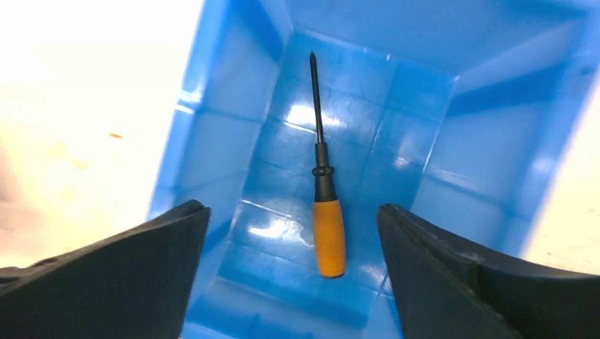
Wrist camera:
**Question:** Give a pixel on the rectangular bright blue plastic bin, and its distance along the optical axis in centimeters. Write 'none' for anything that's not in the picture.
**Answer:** [227, 106], 17.4 cm

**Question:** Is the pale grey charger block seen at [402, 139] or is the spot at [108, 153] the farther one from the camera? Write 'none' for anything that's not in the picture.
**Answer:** none

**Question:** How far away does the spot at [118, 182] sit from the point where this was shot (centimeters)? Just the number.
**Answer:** 25.6

